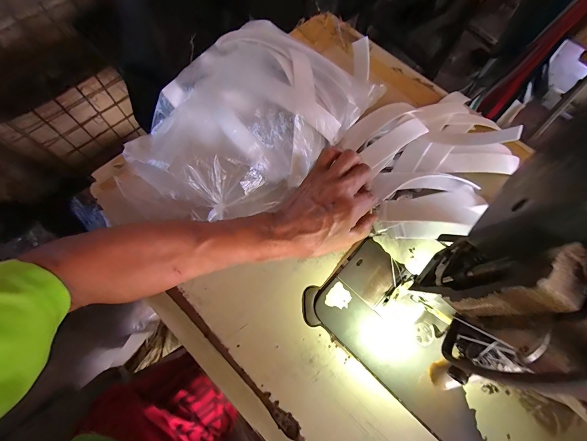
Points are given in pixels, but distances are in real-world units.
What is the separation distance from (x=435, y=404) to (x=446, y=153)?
0.958 ft

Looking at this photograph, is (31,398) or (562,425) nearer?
(562,425)

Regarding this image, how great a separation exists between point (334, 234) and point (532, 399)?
10.74 inches

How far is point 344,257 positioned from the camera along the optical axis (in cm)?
33.4

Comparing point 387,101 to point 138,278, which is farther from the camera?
point 387,101

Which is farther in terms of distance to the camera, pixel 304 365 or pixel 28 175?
pixel 28 175

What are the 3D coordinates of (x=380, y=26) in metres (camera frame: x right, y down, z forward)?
(0.419, -0.936, 1.339)

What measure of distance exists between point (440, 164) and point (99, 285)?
413mm

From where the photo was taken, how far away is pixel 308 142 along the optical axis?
0.33m

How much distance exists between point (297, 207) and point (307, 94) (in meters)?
0.14

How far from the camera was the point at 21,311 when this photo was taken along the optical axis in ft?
0.72

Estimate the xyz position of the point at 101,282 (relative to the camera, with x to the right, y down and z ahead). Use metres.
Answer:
(-0.187, 0.061, 0.270)

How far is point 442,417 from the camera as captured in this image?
28.3 centimetres

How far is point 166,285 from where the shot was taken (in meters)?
0.29

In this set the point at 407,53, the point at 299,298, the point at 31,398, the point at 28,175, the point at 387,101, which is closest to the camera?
the point at 299,298

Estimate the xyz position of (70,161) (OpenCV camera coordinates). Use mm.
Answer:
(-654, -173, 812)

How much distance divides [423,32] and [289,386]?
5.503 feet

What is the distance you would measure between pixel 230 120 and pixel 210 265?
0.16 meters

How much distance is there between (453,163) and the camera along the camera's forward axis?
0.36m

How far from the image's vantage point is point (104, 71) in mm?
757

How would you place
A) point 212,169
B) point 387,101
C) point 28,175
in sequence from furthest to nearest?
point 28,175 → point 387,101 → point 212,169

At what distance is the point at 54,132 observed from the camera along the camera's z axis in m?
0.73

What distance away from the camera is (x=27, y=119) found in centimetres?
68.5
